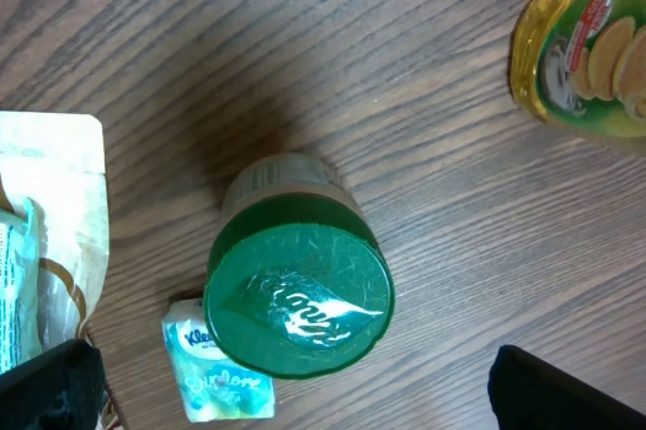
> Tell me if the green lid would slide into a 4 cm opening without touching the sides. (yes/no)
No.
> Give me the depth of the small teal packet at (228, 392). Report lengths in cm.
22.7
